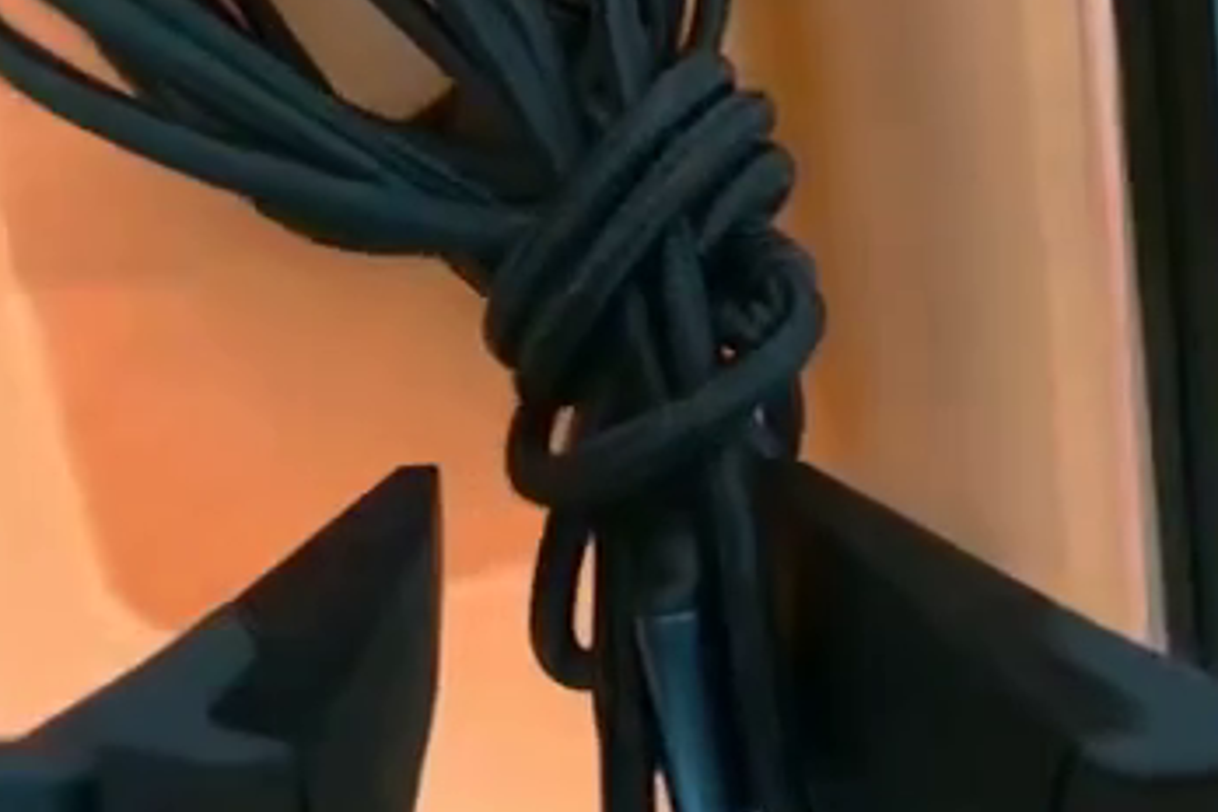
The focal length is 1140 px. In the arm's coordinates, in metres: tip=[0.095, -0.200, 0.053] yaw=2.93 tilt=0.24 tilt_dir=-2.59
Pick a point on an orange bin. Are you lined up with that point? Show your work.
Orange bin: pixel (64, 383)
Going straight down, the gripper lands at: (592, 504)
Offset right in the image ≈ -0.058 m
Offset up in the image ≈ 0.000 m
Image right, in the arm's axes = (cos(yaw), sin(yaw)) = (cos(2.93), sin(2.93)) = (-0.978, 0.210)
Image up, in the arm's axes = (-sin(yaw), cos(yaw)) = (-0.210, -0.978)
Move = offset right · image right + offset up · image up = -0.058 · (-0.978, 0.210) + 0.000 · (-0.210, -0.978) = (0.057, -0.012) m
New position = tip + move = (0.095, -0.200) + (0.057, -0.012) = (0.152, -0.212) m
Distance to move = √(0.057² + (-0.012)²) = 0.058 m
Lined up (within 0.02 m)? 0.058 ≥ 0.02, so no
